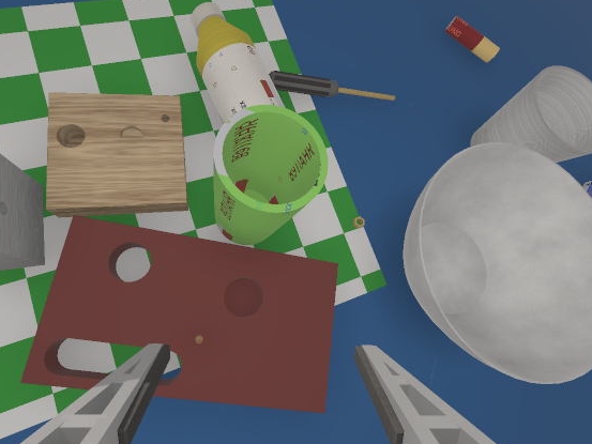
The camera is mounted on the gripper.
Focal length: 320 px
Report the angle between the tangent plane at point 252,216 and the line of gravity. 2°
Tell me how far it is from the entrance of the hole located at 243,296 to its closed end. 8 mm
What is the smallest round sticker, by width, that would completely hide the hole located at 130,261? 30 mm
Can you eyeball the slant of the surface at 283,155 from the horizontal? 88°
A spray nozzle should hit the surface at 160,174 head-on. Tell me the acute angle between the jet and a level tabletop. 90°
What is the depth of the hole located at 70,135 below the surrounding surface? 19 mm
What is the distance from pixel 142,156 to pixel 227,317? 145 mm
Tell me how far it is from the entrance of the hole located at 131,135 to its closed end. 3 mm
